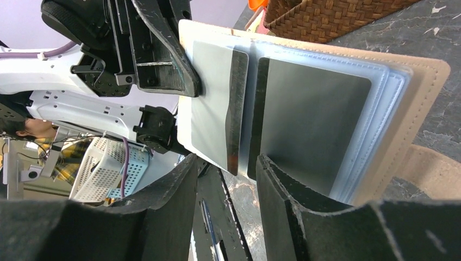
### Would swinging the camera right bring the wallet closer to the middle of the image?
yes

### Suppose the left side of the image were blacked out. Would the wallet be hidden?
no

